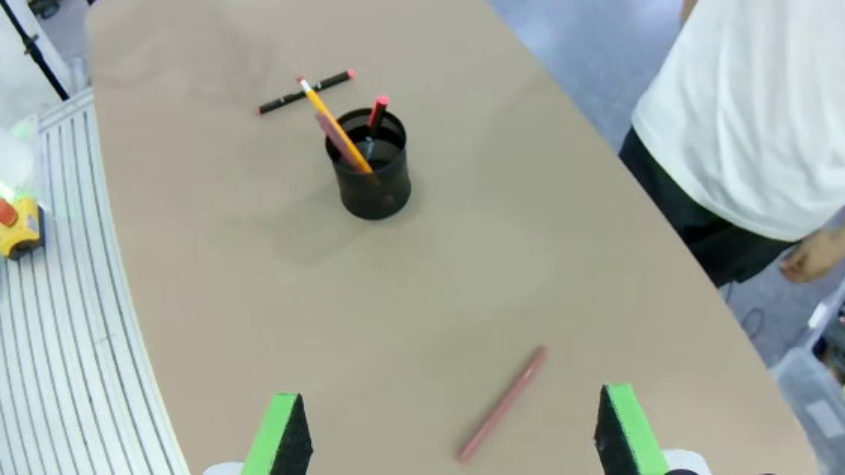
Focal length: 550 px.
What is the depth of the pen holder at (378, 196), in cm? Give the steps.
True span: about 12.0 cm
Edges: (362, 108), (372, 218)
Apparent span = sqrt((372 - 362)^2 + (218 - 108)^2) = 110 px
Depth = focal length * true span / apparent span = 550 * 12.0 / 110 = 60.0 cm
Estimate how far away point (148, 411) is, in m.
0.639
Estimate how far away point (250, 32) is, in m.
0.740
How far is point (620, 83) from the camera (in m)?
1.941
